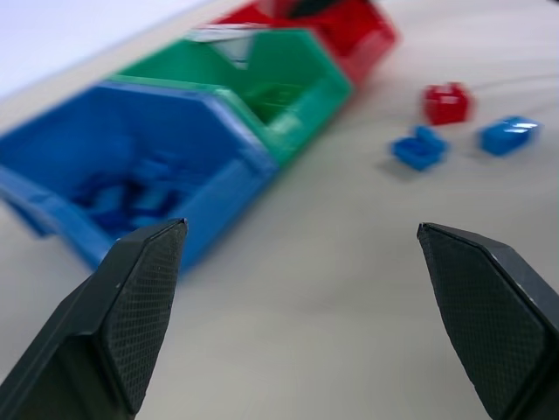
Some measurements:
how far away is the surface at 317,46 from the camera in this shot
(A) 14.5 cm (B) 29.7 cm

B

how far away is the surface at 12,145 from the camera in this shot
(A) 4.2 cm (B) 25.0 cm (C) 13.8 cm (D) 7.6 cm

B

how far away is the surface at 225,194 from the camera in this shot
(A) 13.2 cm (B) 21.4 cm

B

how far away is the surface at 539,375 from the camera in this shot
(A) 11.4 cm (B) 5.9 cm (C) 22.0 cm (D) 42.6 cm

B

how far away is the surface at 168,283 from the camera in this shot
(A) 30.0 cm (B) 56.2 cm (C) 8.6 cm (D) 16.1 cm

C

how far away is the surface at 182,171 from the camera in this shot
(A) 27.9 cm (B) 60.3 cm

A

